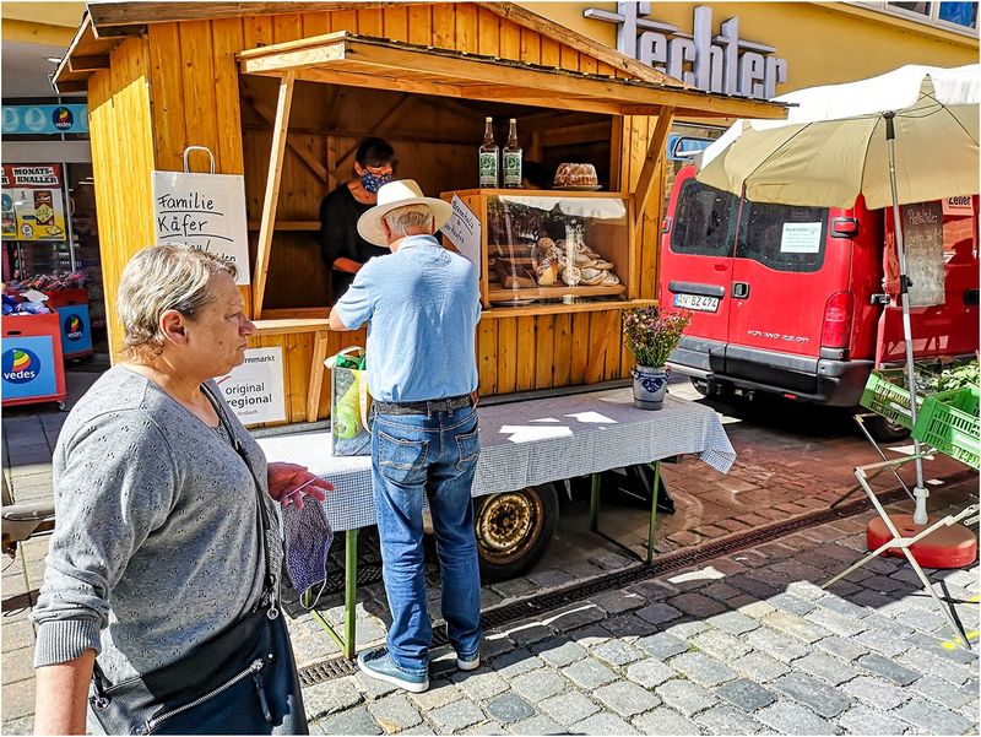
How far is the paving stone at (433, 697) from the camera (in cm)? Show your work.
Edges: (411, 703), (459, 685)
Real size ≈ 21.5 cm
Size in pixels = √((459 - 411)² + (703 - 685)²) = 51 px
Focal length ≈ 790 px
Distance = focal length · real size / size in pixels = 790 · 21.5 / 51 = 333.0 cm
